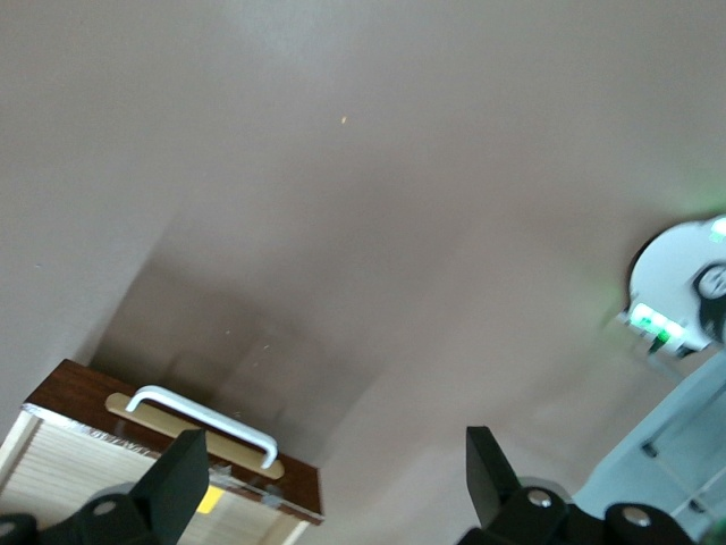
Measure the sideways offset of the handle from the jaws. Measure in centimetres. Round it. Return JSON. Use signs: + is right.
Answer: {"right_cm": -20}
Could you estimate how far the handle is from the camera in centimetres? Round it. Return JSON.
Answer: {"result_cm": 44}
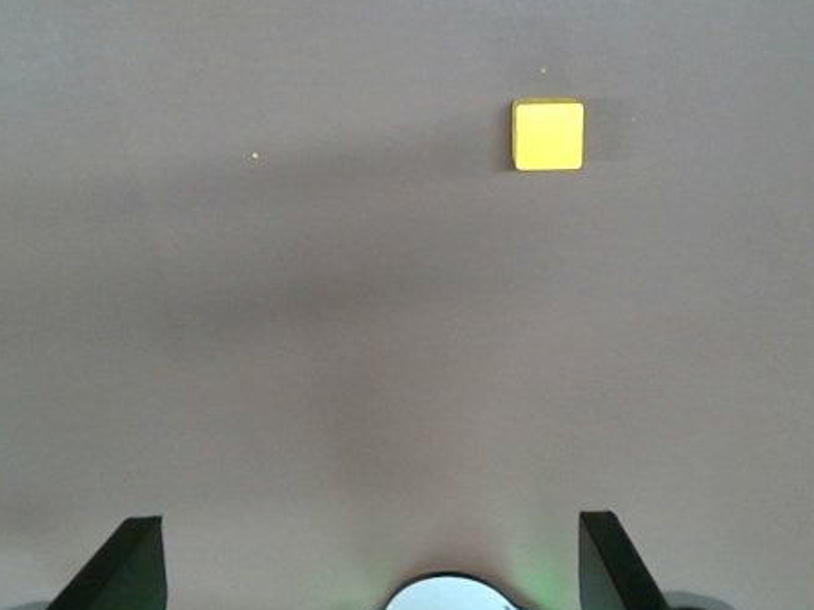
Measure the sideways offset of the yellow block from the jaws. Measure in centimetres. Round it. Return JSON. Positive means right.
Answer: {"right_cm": 11}
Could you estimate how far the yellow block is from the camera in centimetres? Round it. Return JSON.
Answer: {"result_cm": 52}
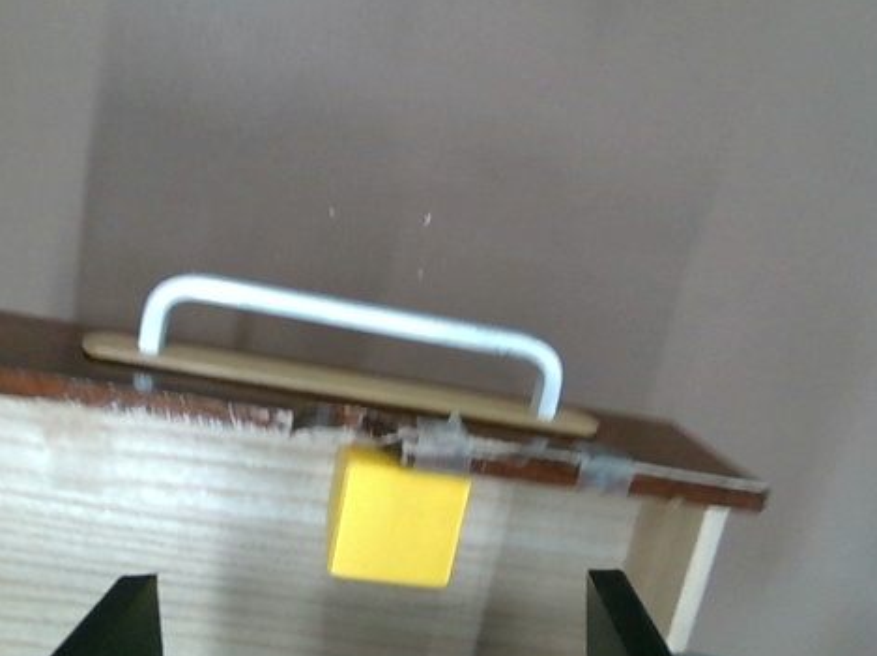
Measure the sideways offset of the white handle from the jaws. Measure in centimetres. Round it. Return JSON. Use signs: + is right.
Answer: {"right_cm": -8}
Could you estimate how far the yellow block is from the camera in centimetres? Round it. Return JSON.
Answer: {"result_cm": 27}
